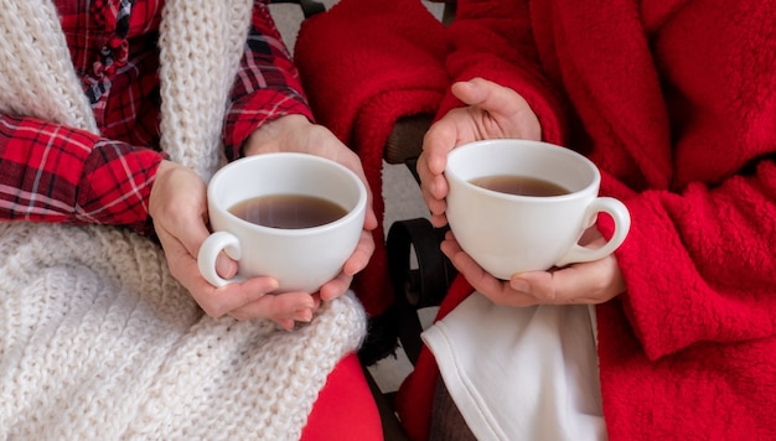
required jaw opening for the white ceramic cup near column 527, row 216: 0.092 meters
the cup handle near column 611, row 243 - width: 0.028 meters
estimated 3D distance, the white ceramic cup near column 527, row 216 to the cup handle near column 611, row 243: 0.068 meters
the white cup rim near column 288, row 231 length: 0.105 meters
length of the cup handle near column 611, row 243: 0.056 meters
